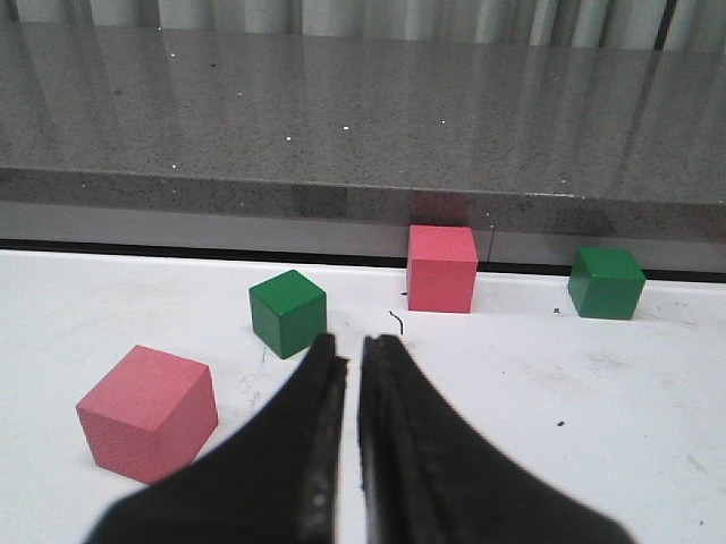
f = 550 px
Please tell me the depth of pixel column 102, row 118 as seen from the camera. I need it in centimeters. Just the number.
66.9

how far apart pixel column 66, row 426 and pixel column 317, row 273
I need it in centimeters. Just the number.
25.8

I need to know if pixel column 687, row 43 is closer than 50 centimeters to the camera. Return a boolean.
False

